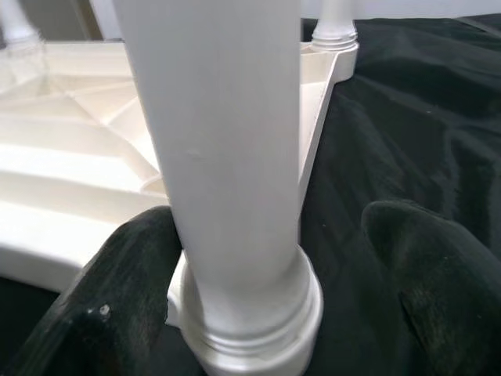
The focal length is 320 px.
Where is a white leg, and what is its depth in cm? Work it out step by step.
Location: (334, 34)
Edges: (317, 25), (353, 25)
Size in pixels = 353 - 317 = 36 px
Physical size ≈ 3.6 cm
Depth = focal length × physical size / size in pixels = 320 × 3.6 / 36 = 32.0 cm
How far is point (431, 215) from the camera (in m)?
0.08
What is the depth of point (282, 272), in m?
0.08
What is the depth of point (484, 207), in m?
0.17
